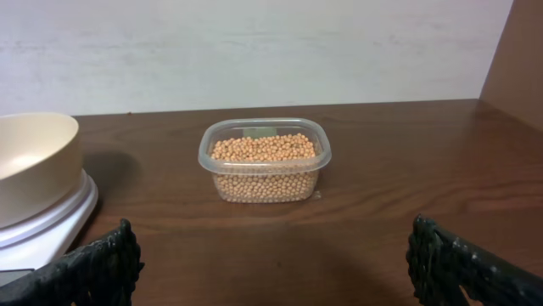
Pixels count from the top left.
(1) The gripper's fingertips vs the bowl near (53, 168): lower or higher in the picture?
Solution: lower
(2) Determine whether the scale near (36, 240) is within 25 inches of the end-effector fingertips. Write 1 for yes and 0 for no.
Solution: 1
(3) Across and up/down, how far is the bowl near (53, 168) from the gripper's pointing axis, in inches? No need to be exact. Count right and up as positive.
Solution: -8, -2
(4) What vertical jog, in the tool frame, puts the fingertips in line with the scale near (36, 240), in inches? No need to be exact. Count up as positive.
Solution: -5
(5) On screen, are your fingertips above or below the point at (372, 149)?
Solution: below
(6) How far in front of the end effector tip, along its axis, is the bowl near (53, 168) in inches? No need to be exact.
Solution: 6
